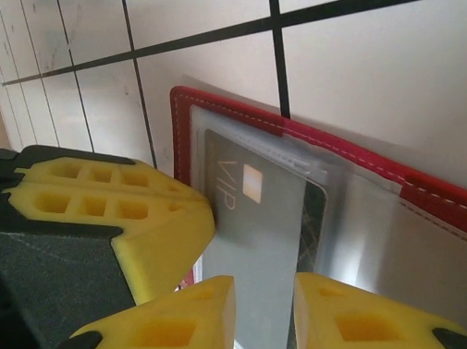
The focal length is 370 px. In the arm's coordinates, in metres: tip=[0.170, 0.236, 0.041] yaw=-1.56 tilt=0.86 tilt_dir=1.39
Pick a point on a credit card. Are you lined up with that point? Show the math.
Credit card: pixel (256, 218)
Where the gripper would land, going straight down: (323, 257)
Offset right in the picture ≈ -0.029 m
Offset up in the picture ≈ 0.002 m
Picture right, in the arm's axes = (cos(yaw), sin(yaw)) = (cos(-1.56), sin(-1.56)) = (0.011, -1.000)
Picture up, in the arm's axes = (-sin(yaw), cos(yaw)) = (1.000, 0.011)
Move = offset right × picture right + offset up × picture up = -0.029 × (0.011, -1.000) + 0.002 × (1.000, 0.011) = (0.002, 0.029) m
Target = tip + move = (0.170, 0.236) + (0.002, 0.029) = (0.172, 0.265) m
Distance to move = √(0.002² + 0.029²) = 0.029 m
Lined up (within 0.02 m)? 0.029 ≥ 0.02, so no
